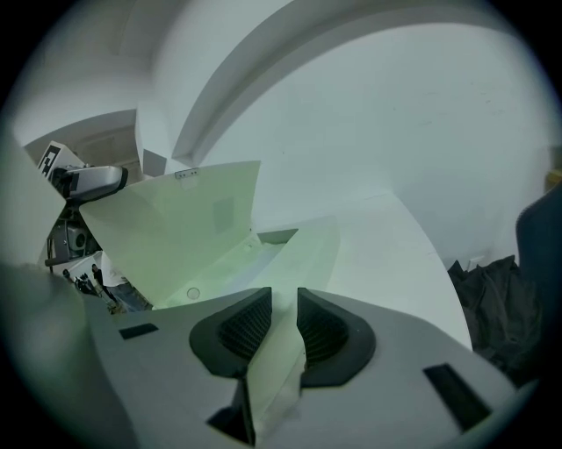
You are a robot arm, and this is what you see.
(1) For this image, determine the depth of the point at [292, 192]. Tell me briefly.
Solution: 0.580 meters or so.
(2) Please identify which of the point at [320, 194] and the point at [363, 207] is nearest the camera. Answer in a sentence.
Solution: That would be the point at [363, 207].
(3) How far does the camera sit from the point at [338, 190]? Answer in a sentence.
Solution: Its depth is about 0.475 meters.
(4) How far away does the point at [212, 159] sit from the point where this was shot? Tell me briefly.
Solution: 0.755 meters or so.
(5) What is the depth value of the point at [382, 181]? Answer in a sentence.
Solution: It's 0.380 meters away.
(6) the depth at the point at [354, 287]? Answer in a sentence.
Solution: The depth is 0.154 meters.
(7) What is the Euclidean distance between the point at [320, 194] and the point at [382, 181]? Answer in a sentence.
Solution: They're about 0.232 meters apart.
